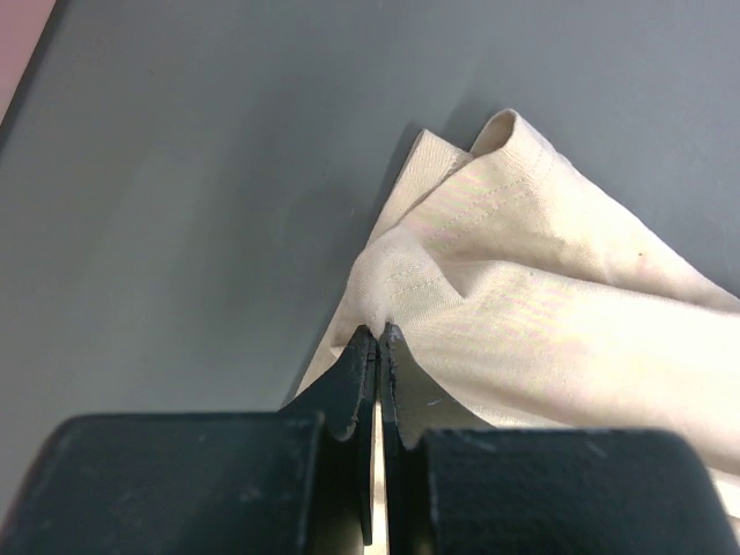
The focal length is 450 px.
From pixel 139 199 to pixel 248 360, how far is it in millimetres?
70

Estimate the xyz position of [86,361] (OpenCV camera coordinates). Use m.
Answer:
(-0.105, 0.030, 0.162)

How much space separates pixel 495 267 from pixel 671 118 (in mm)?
109

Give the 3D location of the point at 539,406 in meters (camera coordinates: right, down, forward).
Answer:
(0.067, 0.052, 0.184)

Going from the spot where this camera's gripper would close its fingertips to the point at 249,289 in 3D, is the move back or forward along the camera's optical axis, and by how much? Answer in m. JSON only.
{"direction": "forward", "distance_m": 0.021}

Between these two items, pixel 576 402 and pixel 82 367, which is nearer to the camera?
pixel 82 367

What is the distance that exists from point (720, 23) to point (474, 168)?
0.433ft

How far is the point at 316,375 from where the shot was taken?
7.06 inches

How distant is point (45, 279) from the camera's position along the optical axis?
0.510 feet

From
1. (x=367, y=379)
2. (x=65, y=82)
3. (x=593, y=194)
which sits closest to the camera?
(x=367, y=379)

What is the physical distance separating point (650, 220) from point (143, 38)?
213mm

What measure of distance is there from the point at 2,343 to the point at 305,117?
133 millimetres

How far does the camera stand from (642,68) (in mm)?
187

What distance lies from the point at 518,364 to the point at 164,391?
137 mm

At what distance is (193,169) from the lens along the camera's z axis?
0.522 ft

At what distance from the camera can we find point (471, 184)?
16.9 centimetres

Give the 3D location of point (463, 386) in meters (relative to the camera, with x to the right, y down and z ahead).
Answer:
(0.034, 0.042, 0.177)

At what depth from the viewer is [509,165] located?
0.541ft

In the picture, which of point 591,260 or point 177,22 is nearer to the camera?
point 177,22

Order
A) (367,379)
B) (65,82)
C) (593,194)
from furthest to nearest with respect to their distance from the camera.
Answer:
(593,194) → (65,82) → (367,379)

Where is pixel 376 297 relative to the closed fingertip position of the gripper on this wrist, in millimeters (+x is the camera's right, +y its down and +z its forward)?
(-1, -13, 0)

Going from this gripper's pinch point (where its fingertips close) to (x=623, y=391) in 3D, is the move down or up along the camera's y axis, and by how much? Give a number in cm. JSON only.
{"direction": "down", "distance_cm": 3.0}

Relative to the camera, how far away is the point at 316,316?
177 millimetres

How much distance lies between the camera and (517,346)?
6.99 inches

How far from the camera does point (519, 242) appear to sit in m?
0.178

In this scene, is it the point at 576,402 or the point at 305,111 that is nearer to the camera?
the point at 305,111

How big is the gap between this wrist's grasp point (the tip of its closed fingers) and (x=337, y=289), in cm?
3.5
